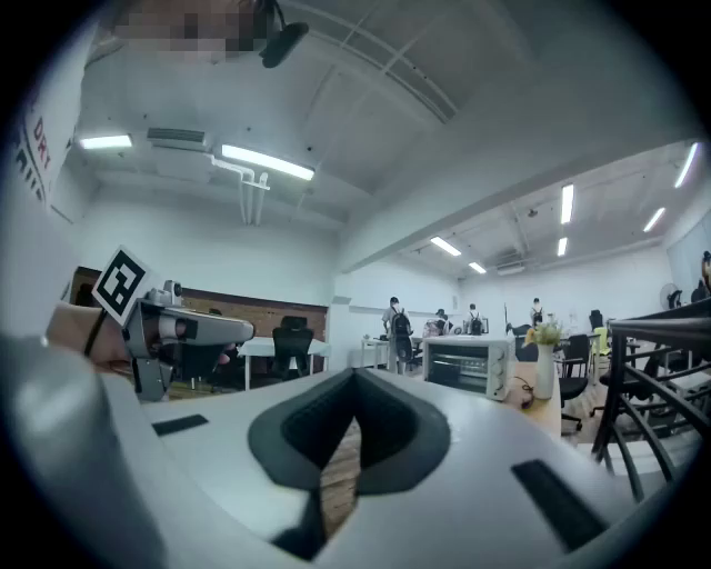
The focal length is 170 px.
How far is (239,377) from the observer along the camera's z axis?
6.258ft

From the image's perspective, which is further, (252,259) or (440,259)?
(440,259)

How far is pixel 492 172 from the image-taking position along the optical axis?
1.076 metres

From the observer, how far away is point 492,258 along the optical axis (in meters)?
4.758

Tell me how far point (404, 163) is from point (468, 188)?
1.110 metres

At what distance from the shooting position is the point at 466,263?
16.563ft

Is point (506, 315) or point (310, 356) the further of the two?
point (506, 315)

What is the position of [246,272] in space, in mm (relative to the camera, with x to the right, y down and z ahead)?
(-1972, -214, 2515)

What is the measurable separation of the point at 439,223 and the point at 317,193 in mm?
2157

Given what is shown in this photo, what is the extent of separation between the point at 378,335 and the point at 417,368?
1290mm

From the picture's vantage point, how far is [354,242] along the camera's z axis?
290.4 centimetres

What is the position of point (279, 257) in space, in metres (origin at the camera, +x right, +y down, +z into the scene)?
(-1.504, -0.515, 2.852)

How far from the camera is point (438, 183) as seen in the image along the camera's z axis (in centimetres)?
156.5

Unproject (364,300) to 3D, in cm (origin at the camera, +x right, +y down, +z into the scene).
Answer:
(8.0, 34.3, 370.3)

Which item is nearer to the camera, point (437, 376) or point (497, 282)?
point (437, 376)

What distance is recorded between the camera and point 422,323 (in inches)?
178.04

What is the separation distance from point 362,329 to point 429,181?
3012 millimetres

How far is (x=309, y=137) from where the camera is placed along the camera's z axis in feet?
5.414

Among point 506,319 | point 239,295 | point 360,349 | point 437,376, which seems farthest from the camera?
point 506,319

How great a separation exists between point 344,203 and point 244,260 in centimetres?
207.1

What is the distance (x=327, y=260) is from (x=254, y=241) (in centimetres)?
142.1

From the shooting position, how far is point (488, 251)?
4461mm

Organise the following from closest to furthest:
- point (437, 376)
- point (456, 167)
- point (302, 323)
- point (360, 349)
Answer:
point (437, 376)
point (456, 167)
point (302, 323)
point (360, 349)
